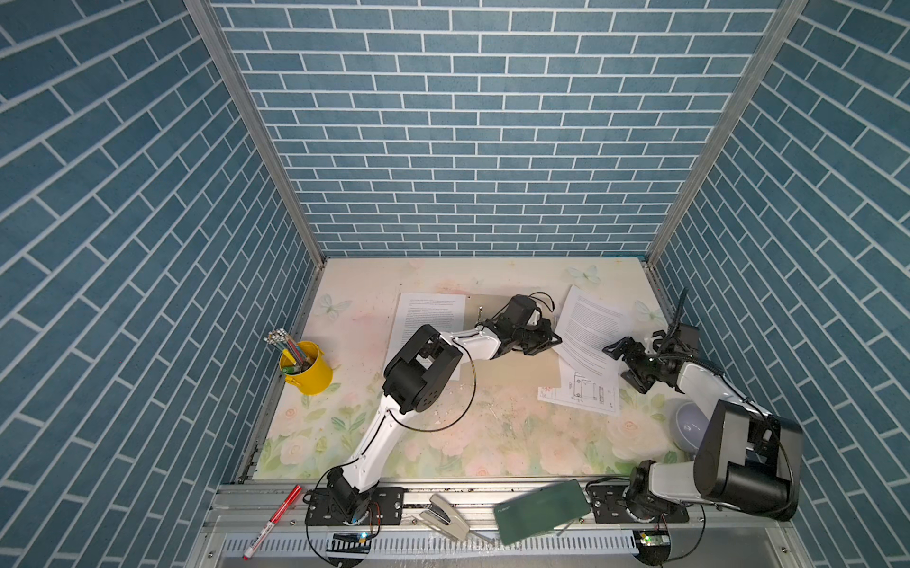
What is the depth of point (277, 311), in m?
1.02
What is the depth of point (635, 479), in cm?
68.1
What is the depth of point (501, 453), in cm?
82.5
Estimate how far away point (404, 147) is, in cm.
96.0
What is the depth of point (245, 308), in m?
0.86
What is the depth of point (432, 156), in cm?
98.1
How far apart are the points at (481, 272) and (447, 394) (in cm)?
45.1
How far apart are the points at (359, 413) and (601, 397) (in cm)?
63.0
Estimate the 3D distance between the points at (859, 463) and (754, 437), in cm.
32.5
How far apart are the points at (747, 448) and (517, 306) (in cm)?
46.3
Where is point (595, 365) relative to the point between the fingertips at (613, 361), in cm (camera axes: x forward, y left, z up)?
5.7, 2.6, -2.2
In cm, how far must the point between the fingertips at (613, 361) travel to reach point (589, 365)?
7.4
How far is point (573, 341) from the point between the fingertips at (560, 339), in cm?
8.1
